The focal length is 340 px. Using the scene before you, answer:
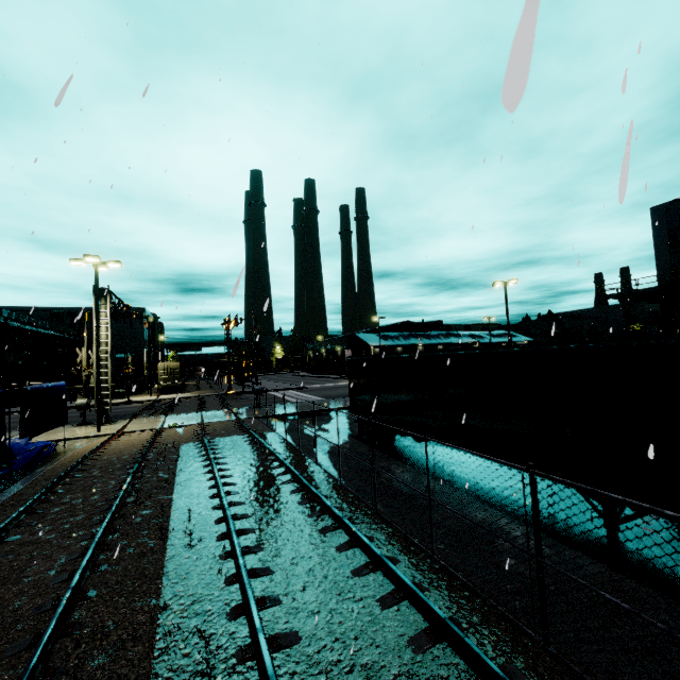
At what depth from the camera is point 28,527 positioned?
7.70 metres

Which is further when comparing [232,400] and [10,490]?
[232,400]

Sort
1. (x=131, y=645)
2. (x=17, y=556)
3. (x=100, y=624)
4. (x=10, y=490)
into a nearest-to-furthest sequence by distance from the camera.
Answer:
1. (x=131, y=645)
2. (x=100, y=624)
3. (x=17, y=556)
4. (x=10, y=490)

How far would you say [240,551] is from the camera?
231 inches

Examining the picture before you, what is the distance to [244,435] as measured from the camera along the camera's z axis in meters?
16.5

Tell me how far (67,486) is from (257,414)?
1272 cm

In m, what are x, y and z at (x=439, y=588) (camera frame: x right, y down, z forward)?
(1.48, 3.71, 5.08)

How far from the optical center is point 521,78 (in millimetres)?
368

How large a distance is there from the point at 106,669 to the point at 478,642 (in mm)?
4395

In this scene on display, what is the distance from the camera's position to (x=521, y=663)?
3.77 meters

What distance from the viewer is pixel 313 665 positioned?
3.87 metres

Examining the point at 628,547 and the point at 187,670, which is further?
the point at 628,547

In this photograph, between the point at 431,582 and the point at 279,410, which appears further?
the point at 279,410

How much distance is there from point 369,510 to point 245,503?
307 centimetres

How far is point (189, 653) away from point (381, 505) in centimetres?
507

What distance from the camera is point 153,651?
14.1 feet

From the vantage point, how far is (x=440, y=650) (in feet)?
13.0

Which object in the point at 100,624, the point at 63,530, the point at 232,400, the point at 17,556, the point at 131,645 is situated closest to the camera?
the point at 131,645

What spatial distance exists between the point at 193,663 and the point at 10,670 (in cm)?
214

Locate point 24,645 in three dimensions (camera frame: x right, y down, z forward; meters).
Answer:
(-3.99, 3.87, 4.30)

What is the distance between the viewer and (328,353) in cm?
7631

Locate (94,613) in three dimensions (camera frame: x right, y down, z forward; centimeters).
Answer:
(-351, 390, 485)

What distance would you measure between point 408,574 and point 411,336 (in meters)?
61.9
